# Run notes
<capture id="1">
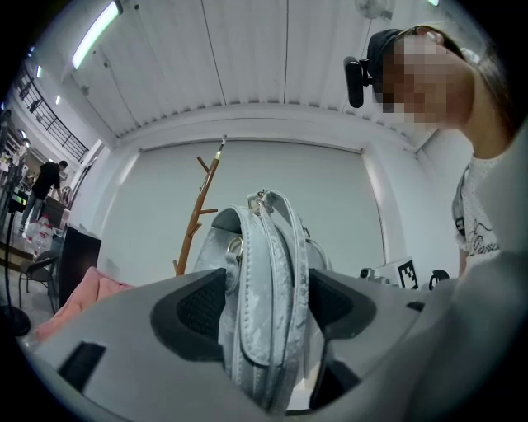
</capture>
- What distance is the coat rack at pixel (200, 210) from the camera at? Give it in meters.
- 0.517 m
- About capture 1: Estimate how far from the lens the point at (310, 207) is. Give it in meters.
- 1.003 m
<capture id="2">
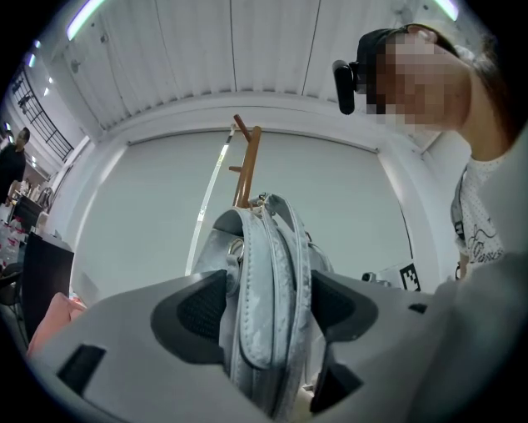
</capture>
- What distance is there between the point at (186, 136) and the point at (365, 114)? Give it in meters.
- 2.092 m
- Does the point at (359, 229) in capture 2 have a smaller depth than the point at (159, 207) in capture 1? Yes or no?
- yes
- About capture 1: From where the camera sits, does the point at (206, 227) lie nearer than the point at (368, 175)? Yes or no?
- yes
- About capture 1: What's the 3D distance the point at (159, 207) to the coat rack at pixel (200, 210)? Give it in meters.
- 0.972 m
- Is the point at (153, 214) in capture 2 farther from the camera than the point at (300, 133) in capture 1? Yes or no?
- no
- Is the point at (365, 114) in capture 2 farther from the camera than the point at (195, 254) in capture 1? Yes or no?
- yes
